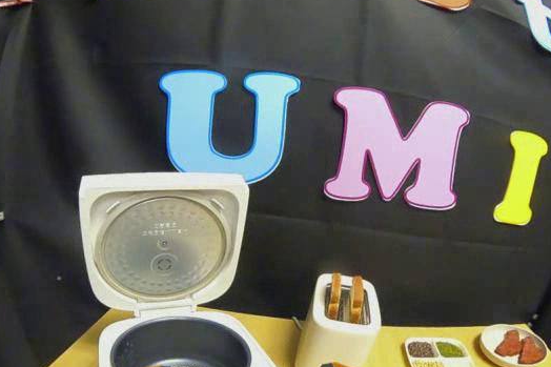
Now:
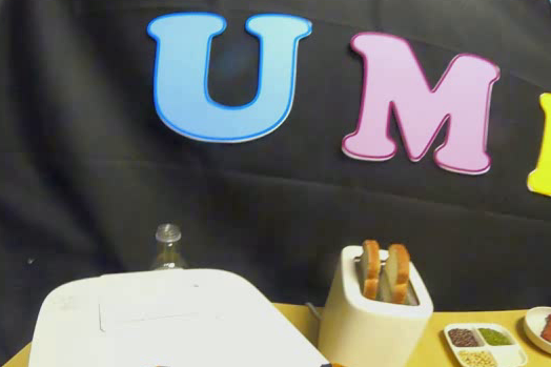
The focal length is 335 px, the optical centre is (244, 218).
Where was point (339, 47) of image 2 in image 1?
[324, 101]
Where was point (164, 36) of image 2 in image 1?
[174, 92]
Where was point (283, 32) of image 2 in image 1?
[275, 89]
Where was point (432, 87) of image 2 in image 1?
[404, 136]
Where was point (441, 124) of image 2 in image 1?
[411, 168]
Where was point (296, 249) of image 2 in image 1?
[283, 274]
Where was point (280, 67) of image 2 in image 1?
[272, 122]
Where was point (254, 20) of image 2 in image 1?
[251, 78]
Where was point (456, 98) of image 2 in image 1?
[426, 144]
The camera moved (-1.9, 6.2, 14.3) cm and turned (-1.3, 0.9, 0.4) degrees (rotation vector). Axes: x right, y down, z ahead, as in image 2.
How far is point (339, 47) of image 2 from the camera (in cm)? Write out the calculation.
In image 1: (324, 101)
Lens distortion: too large to triangulate
Estimated depth ≈ 55.6 cm
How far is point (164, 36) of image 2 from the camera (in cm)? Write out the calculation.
In image 1: (174, 92)
Lens distortion: too large to triangulate
Estimated depth ≈ 57.4 cm
